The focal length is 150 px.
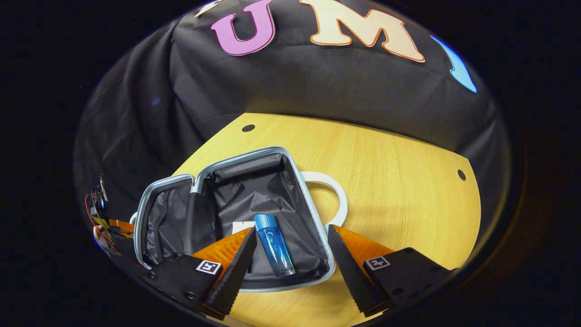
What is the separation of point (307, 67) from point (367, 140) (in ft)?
1.100

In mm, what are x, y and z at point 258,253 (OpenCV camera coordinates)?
(-59, 179, 223)

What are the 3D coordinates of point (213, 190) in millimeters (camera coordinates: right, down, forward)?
(-196, 65, 329)

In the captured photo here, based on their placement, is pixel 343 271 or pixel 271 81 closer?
pixel 343 271

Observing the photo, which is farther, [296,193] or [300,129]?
[300,129]

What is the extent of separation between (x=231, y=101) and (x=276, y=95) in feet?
0.836

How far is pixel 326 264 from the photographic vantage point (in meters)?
0.157

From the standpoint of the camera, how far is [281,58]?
342 millimetres

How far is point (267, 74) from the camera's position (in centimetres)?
41.2

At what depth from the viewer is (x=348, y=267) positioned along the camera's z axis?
0.077 metres

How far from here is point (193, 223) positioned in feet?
0.672

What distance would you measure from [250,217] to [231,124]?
545 mm

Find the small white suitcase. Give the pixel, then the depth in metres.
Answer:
(307, 196), 0.238 metres

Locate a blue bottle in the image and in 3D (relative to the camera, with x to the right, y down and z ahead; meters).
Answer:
[274,247], at (-0.026, 0.151, 0.208)

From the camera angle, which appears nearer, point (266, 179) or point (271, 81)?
point (266, 179)

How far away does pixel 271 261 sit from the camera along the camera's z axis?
0.195m

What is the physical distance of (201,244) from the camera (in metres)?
0.188

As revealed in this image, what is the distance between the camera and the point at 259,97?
523 millimetres

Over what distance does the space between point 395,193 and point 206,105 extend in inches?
37.48

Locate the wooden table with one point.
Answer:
(399, 181)
